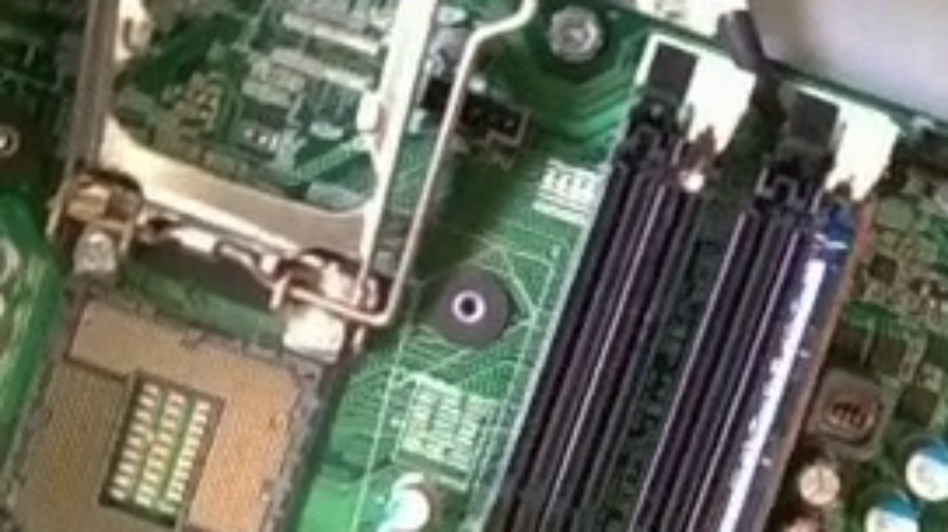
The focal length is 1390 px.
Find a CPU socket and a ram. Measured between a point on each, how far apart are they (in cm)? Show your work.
CPU socket: at (159, 449), depth ~ 21.2 cm
Ram: at (767, 418), depth ~ 19.8 cm
Gap in the image plane ~ 9.2 cm
Depth gap = 21.2 - 19.8 = 1.4 cm
Total distance = sqrt(gap in the image plane**2 + depth gap**2) = sqrt(9.2**2 + 1.4**2) = 9.3 cm
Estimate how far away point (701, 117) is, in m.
0.190
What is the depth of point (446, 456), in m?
0.212
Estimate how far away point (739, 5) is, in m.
0.202
